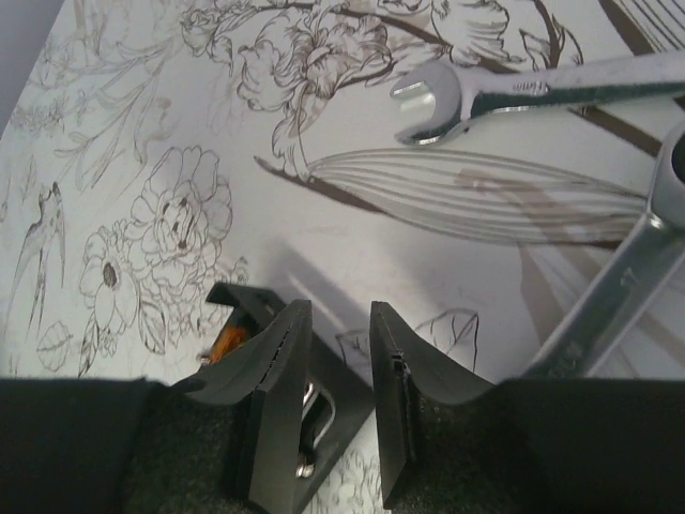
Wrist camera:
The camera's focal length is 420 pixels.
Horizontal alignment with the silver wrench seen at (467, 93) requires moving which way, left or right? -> Right
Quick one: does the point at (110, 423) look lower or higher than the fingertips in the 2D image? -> Lower
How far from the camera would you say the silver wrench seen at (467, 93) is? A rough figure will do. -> 17 centimeters
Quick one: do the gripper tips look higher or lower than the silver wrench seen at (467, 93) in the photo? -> Lower
